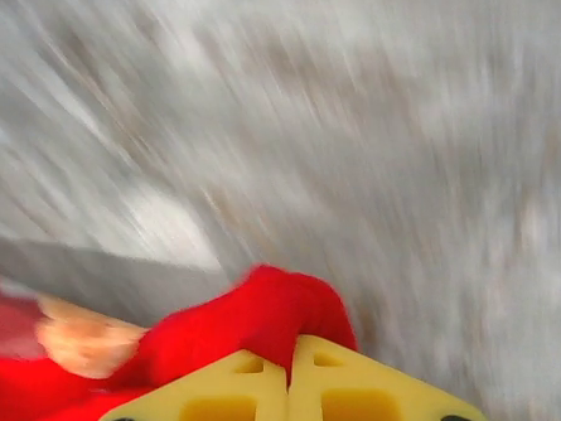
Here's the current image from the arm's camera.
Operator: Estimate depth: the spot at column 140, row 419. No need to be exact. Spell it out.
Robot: Seven centimetres
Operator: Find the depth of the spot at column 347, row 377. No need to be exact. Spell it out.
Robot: Eight centimetres
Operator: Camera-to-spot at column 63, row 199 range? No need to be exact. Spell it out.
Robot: Thirty-two centimetres
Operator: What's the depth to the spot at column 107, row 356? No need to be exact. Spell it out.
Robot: Twenty-four centimetres
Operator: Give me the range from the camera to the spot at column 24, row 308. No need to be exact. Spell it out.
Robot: Twenty-eight centimetres
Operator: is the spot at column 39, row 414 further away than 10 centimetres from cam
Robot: Yes
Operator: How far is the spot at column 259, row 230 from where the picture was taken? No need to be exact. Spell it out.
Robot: Twenty-eight centimetres
